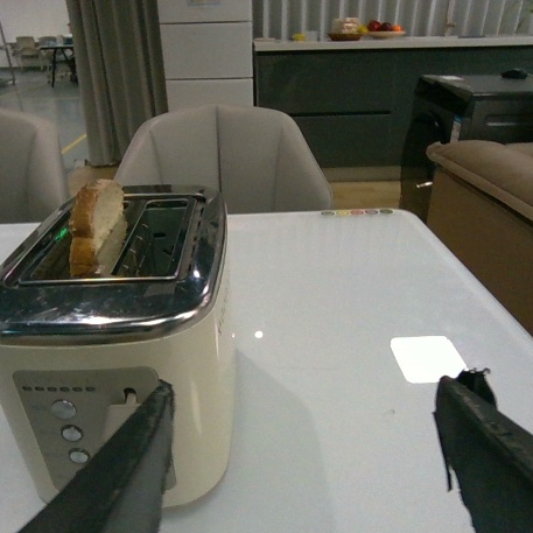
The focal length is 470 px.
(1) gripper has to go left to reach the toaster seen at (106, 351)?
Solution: yes
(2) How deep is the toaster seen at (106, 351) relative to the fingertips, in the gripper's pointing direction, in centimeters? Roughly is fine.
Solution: approx. 12 cm
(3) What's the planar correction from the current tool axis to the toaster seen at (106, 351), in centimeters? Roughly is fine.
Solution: 8 cm left, 9 cm down
